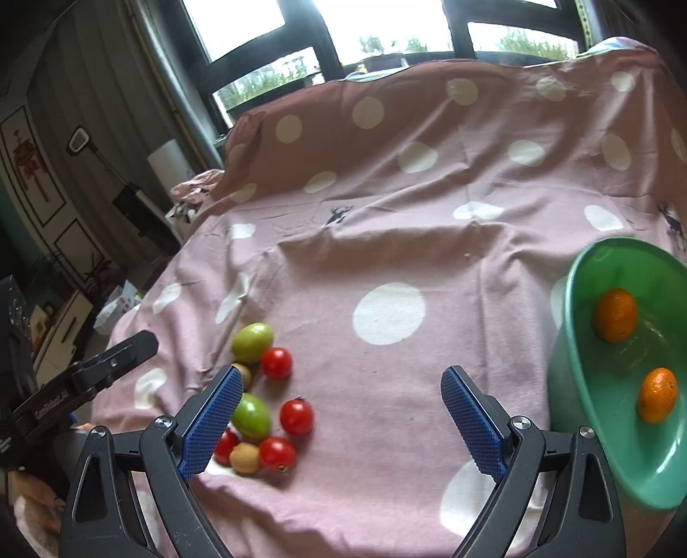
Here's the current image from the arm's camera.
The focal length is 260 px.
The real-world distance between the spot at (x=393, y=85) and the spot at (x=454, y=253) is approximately 0.41 m.
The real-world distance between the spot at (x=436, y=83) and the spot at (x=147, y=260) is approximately 2.16 m.
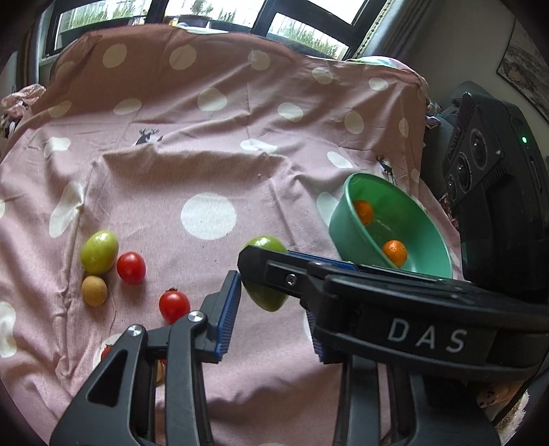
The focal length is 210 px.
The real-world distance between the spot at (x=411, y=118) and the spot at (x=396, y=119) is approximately 0.08 m.
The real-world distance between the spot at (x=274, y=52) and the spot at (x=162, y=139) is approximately 0.44 m.
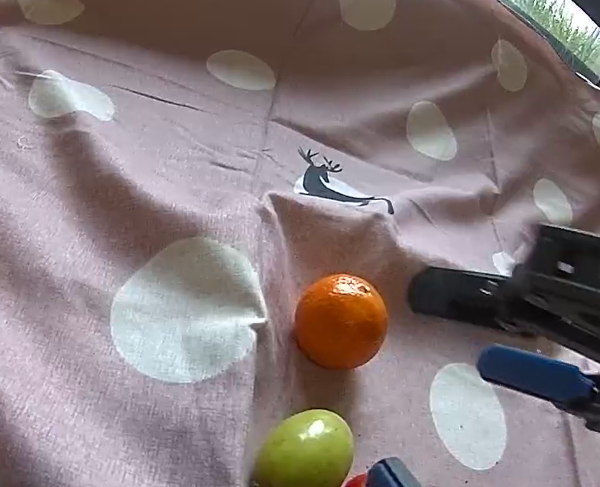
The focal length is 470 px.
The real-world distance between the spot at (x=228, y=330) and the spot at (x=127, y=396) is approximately 0.05 m.
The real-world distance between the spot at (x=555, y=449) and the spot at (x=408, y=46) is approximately 0.43 m.
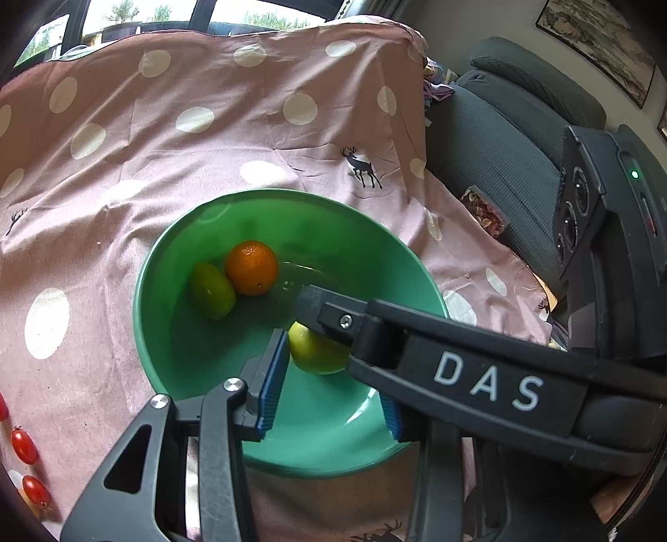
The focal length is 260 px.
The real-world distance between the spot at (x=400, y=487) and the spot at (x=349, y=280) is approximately 0.20 m.
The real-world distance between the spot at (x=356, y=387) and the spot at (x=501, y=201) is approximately 0.55 m.
